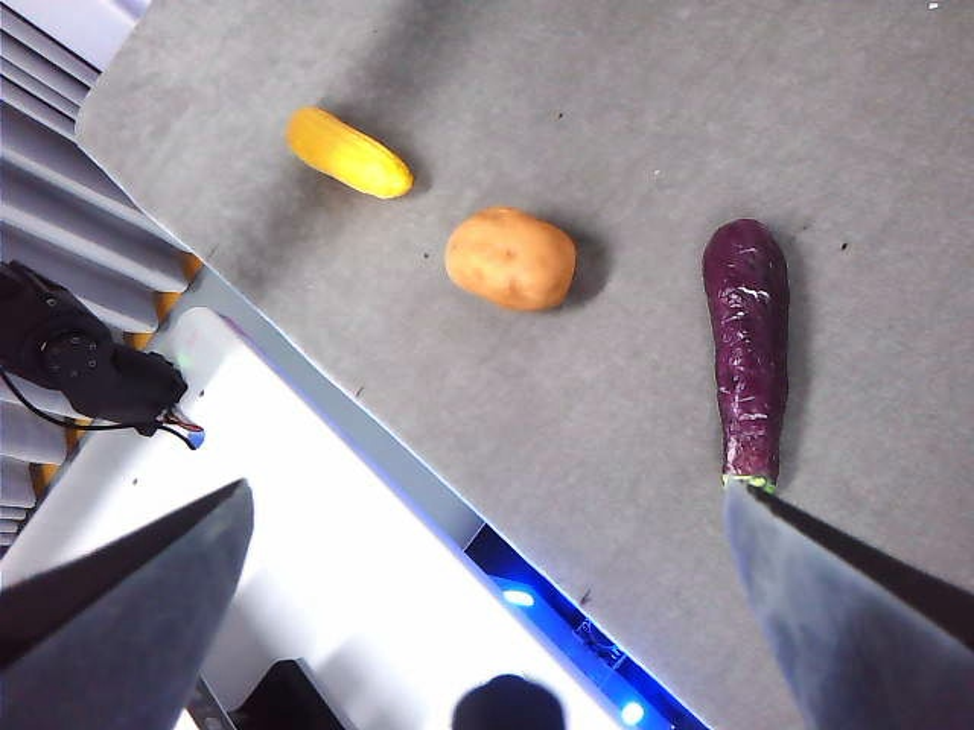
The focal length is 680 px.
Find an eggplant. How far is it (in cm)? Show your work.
Location: (746, 269)
Edges: (716, 359), (786, 352)
Size in the image = √((786 − 716)² + (359 − 352)²) = 70 px
Physical size ≈ 3.6 cm
Distance from the camera = focal length × physical size ÷ size in the image = 680 × 3.6 ÷ 70 = 35.0 cm
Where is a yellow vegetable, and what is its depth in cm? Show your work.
Location: (343, 152)
Edges: (335, 178), (362, 133)
Size in the image = √((362 − 335)² + (178 − 133)²) = 52 px
Physical size ≈ 4.1 cm
Distance from the camera = focal length × physical size ÷ size in the image = 680 × 4.1 ÷ 52 = 53.6 cm
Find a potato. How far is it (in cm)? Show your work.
Location: (509, 257)
Edges: (452, 232), (569, 284)
Size in the image = √((569 − 452)² + (284 − 232)²) = 128 px
Physical size ≈ 8.6 cm
Distance from the camera = focal length × physical size ÷ size in the image = 680 × 8.6 ÷ 128 = 45.7 cm
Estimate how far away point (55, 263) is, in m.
1.504
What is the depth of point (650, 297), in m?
0.433
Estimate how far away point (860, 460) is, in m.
0.360
